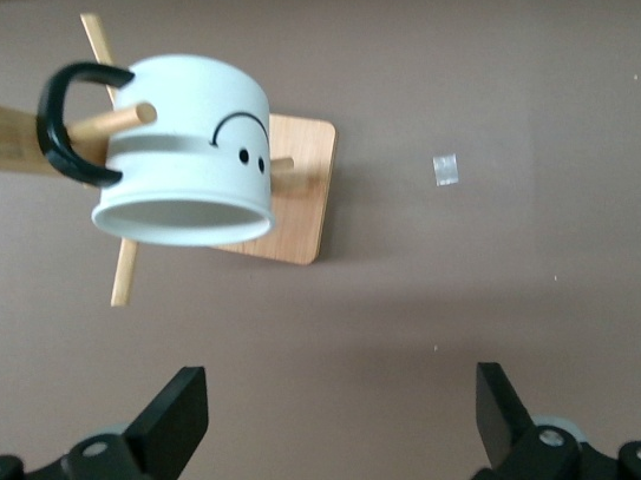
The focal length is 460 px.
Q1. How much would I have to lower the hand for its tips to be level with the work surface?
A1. 33.7 centimetres

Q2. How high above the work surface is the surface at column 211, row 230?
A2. 21.6 centimetres

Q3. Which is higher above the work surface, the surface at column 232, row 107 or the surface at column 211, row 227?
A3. the surface at column 232, row 107

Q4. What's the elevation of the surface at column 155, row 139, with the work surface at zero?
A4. 29.3 centimetres

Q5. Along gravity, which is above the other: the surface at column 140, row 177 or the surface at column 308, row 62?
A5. the surface at column 140, row 177

